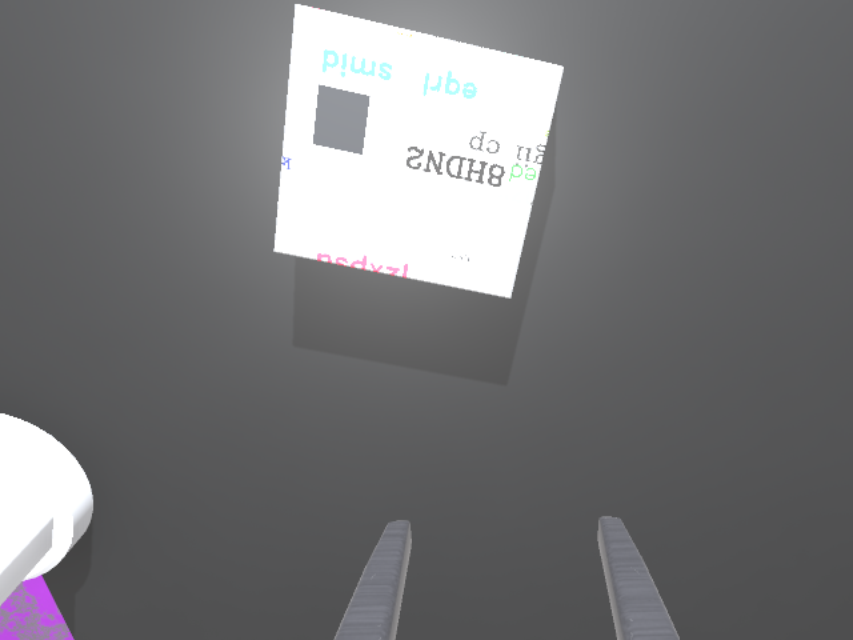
gripper pushed 300 millimeters where it points... still short of the box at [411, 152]? (Y/N)

N.

For alignment with the point at [292, 390], is a left correction of the hand required? (Y/N)

Y.

Is the box leftward or rightward of the gripper?

Left.

Between the point at [316, 471] and the point at [456, 218], which sits closer to the tool tip?

The point at [456, 218].

